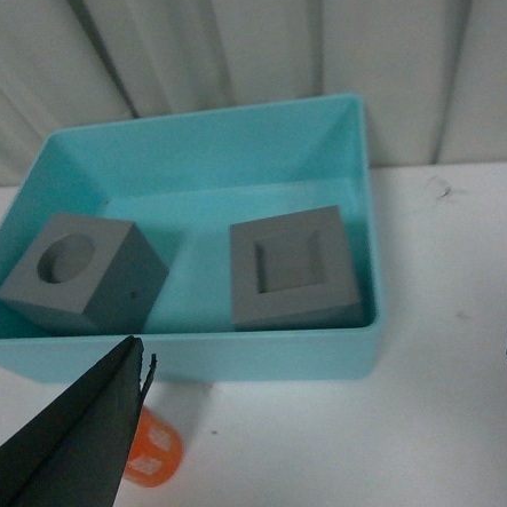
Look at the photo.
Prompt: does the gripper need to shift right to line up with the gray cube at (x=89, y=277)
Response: no

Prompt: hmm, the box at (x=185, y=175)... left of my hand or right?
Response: left

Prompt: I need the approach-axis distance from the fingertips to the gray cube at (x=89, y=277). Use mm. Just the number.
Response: 221

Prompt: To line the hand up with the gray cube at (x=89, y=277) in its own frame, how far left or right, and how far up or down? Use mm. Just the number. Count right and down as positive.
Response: [-154, 139]

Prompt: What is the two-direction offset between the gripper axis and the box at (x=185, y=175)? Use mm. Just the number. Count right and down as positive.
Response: [-103, 121]

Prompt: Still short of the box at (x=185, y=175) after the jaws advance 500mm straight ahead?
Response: no

